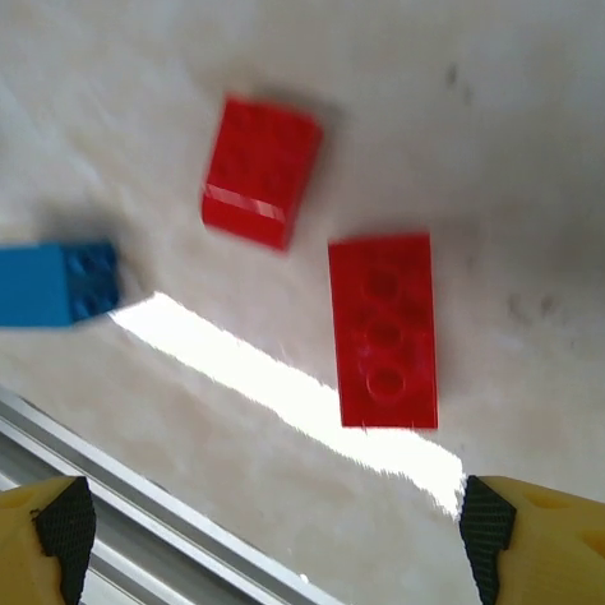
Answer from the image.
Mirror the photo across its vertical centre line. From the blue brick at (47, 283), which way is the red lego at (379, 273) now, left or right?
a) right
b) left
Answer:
b
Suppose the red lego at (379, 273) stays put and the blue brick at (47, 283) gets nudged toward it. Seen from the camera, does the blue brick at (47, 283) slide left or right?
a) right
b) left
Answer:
a
